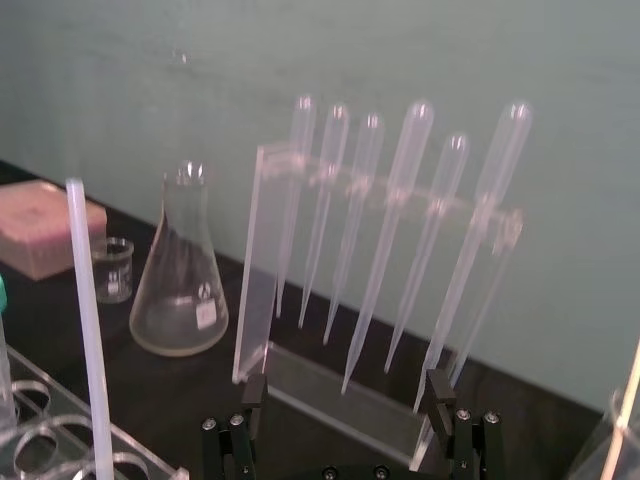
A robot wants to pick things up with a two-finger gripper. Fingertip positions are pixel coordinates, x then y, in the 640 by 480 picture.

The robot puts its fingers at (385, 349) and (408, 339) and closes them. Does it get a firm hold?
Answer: Yes

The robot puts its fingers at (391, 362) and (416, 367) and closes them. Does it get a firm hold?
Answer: No

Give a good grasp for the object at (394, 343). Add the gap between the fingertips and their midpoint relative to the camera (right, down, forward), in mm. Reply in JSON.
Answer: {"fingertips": [[379, 340], [408, 349]], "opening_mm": 28, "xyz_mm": [68, 96, 380]}

